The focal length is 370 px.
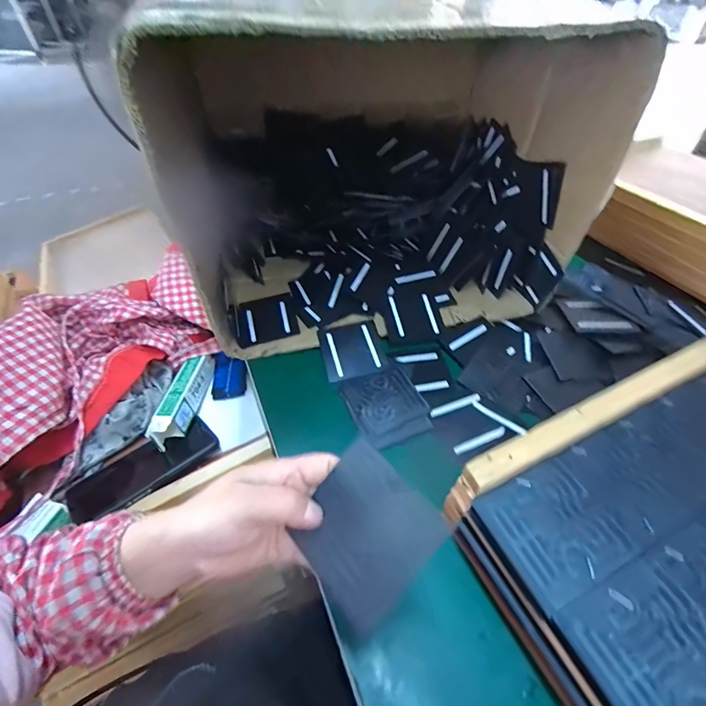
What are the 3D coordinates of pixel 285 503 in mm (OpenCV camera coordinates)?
(-41, 92, 224)

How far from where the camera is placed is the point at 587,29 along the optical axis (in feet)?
0.94

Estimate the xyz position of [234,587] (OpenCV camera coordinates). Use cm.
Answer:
(-16.6, 32.8, 51.4)

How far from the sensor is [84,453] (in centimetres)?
46.0

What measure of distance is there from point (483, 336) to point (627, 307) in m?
0.22

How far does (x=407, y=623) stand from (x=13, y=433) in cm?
42.8

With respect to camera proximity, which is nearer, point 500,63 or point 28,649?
point 28,649

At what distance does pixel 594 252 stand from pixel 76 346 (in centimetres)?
85.4

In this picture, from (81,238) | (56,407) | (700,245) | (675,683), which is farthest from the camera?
(81,238)

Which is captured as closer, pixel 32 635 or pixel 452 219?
pixel 32 635

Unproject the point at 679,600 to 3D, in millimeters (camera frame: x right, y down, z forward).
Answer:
(199, 151, 223)

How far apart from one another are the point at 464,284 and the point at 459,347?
4.75 inches

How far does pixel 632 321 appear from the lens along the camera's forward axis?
1.588ft

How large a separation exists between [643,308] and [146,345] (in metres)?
0.72

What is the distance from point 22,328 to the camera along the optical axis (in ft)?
1.49

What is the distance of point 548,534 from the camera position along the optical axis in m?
0.25

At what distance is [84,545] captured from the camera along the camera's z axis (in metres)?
0.25

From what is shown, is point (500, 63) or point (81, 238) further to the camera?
point (81, 238)

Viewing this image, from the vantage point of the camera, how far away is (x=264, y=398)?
464 millimetres

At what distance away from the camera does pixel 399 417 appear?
1.361 feet

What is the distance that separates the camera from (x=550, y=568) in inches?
9.59

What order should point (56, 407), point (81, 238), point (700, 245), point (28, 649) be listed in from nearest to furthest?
point (28, 649) < point (56, 407) < point (700, 245) < point (81, 238)

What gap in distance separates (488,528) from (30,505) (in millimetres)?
470
